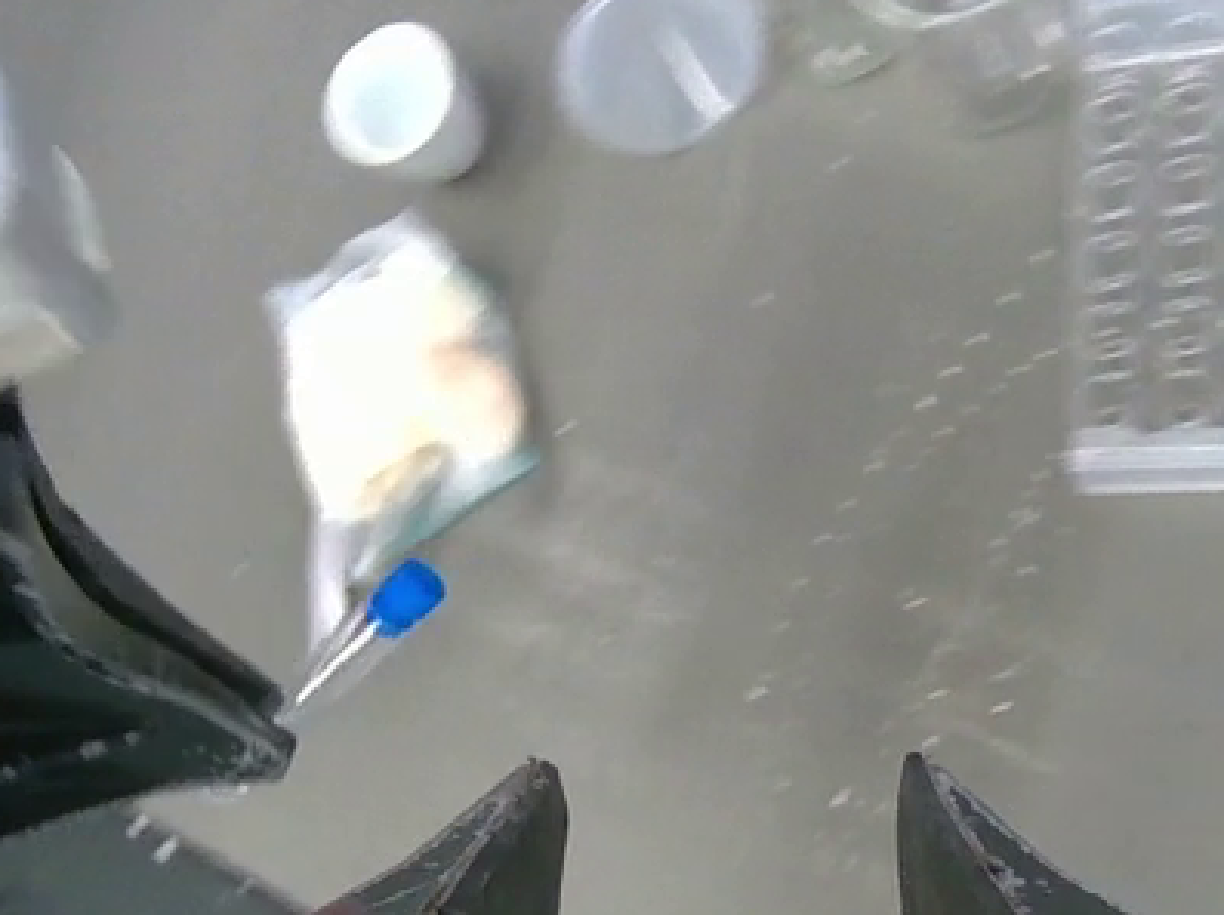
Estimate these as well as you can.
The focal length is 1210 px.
Assuming the small white cup located at [402, 106] stays put, should the cap located at [408, 596] be carried down or up in the picture to reach it?
up
If the gripper fingers can only open to 90 millimeters, is the small white cup located at [402, 106] narrow enough to fit between them? Return a boolean.
true
